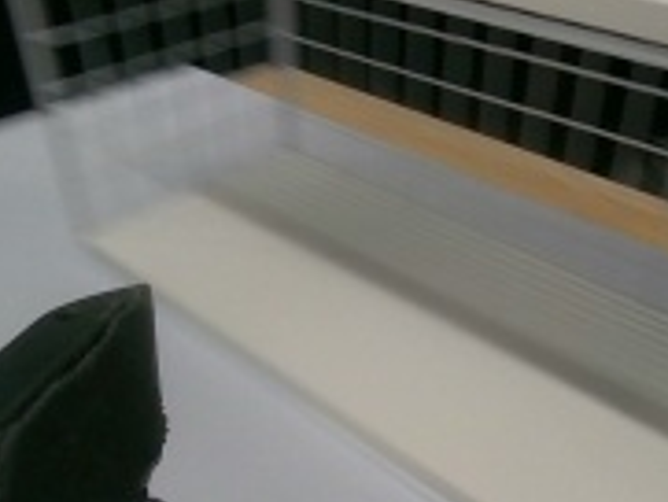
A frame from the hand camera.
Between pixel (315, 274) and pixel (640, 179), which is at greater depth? pixel (640, 179)
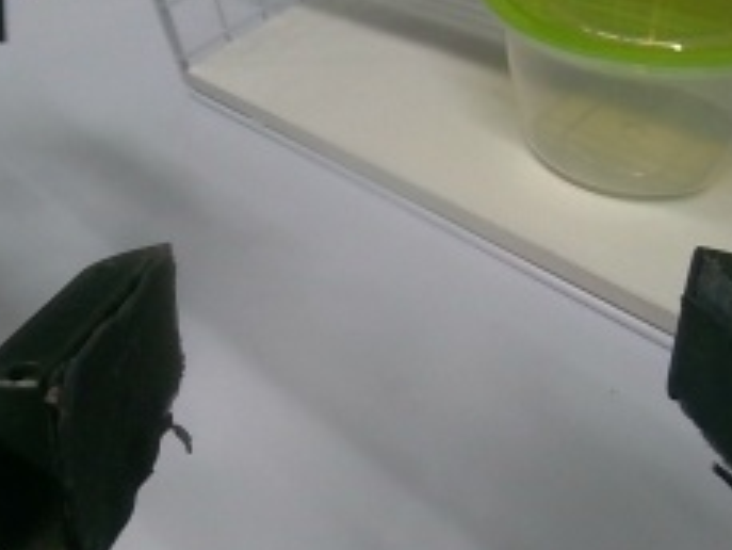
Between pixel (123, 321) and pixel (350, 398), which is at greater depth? pixel (350, 398)
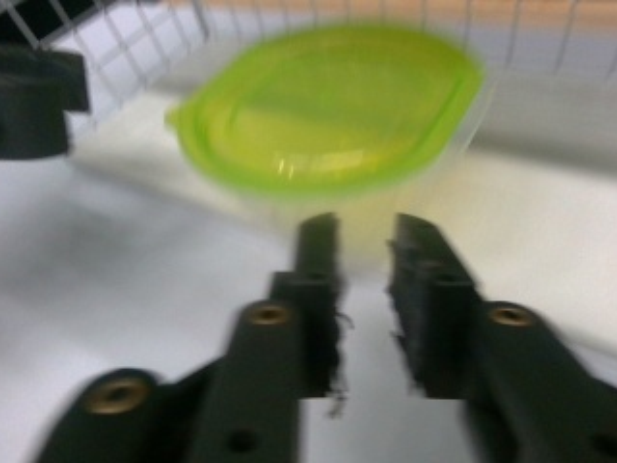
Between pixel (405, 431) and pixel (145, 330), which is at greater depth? pixel (145, 330)
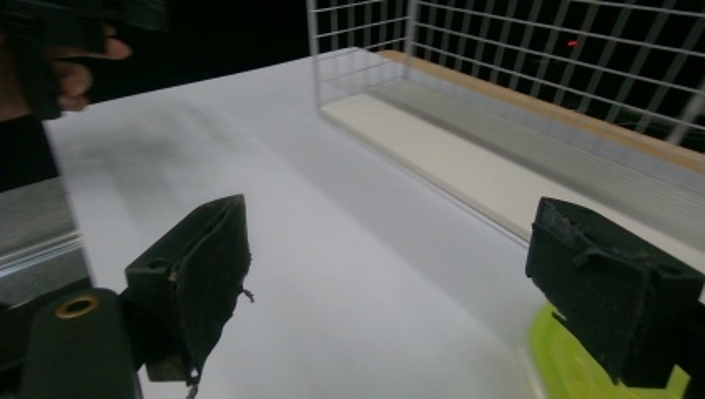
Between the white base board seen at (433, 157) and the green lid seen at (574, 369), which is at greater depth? the white base board
